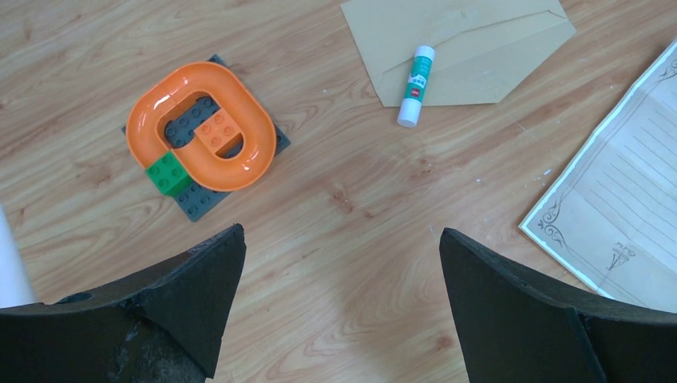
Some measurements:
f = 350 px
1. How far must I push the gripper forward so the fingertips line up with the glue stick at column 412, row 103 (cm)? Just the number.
20
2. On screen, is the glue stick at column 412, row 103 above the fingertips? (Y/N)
Y
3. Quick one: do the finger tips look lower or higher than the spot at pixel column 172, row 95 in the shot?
lower
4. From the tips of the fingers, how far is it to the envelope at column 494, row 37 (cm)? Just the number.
33
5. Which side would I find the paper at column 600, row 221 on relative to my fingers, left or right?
right
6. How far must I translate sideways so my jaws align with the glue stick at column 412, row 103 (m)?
0.07 to the right
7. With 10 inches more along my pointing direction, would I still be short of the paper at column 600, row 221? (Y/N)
N
